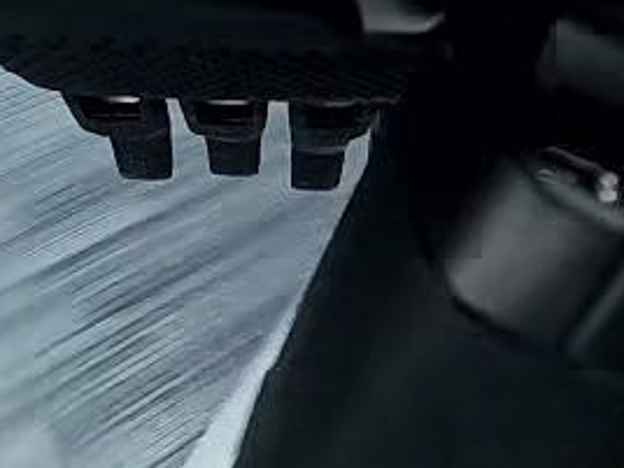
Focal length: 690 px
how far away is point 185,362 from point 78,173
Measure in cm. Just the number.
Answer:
20.5
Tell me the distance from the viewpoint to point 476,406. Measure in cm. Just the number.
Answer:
6.6
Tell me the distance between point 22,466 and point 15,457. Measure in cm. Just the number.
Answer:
1.0
